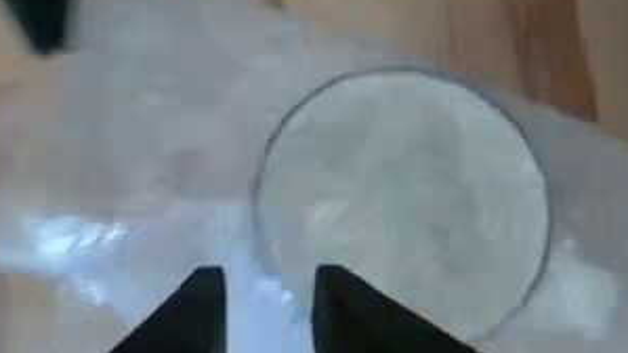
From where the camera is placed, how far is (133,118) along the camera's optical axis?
12.41 inches

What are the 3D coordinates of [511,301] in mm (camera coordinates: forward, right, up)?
(302, 82, -53)

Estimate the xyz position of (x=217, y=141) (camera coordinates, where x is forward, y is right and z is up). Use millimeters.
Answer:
(314, -45, 16)

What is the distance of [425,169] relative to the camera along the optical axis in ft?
1.032

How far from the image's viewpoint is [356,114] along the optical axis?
1.049 ft

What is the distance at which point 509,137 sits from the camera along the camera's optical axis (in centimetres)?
31.9

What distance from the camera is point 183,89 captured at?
32.0cm

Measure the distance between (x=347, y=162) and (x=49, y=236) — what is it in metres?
0.141

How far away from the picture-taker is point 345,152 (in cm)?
31.5

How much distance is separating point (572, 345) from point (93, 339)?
0.664 ft

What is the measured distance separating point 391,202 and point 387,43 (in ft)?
0.251

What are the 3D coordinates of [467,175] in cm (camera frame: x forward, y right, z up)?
(31.4, 6.6, 0.0)

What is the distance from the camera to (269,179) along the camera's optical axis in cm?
31.1

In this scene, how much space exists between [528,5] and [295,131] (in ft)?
0.407

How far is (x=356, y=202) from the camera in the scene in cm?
31.0

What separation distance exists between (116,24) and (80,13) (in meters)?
0.020

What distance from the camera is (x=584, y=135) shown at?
0.321m

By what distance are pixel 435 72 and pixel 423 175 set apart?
50 mm
